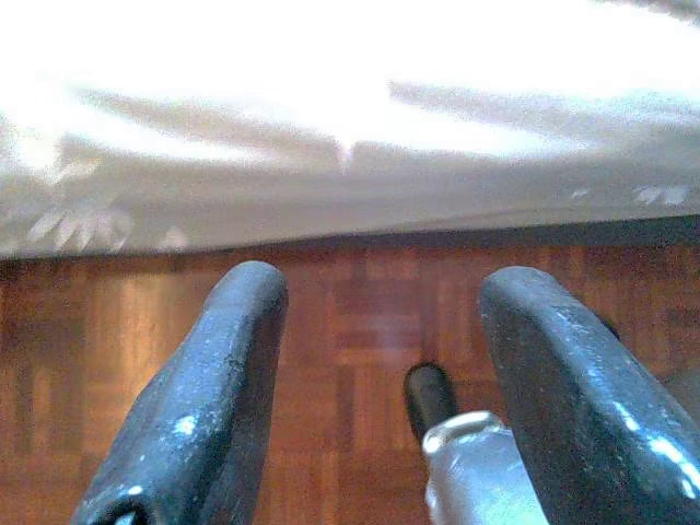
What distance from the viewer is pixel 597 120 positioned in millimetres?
233

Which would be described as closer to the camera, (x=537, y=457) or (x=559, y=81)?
(x=537, y=457)

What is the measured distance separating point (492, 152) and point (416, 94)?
5.4 cm

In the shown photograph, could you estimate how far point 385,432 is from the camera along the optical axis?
0.641m

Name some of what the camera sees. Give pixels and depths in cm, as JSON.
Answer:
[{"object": "parquet floor", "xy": [362, 317], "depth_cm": 64.8}]

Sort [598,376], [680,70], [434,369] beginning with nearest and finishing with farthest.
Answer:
[598,376], [680,70], [434,369]

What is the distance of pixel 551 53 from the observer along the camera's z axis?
0.735 feet

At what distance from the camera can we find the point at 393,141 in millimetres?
241

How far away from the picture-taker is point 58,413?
2.162ft

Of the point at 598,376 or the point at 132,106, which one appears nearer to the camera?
the point at 598,376

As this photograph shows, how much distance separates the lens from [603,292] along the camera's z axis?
25.38 inches

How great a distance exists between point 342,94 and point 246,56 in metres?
0.053

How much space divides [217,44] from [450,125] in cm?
12.9

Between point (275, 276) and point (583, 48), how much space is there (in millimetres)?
219

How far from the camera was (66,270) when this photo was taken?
660 mm

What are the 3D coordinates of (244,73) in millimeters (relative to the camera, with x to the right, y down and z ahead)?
(-56, -102, 228)

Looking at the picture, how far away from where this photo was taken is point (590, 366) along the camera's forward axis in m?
0.063

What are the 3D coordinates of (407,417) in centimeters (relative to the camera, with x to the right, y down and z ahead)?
(8.0, 21.7, 64.4)
